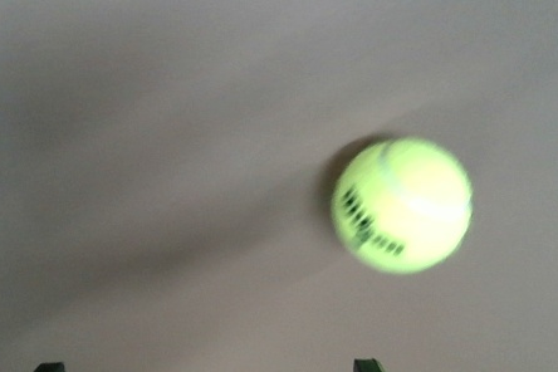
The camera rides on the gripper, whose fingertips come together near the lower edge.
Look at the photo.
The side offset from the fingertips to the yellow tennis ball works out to 0.088 meters right.
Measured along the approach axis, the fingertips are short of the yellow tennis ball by 0.073 meters.
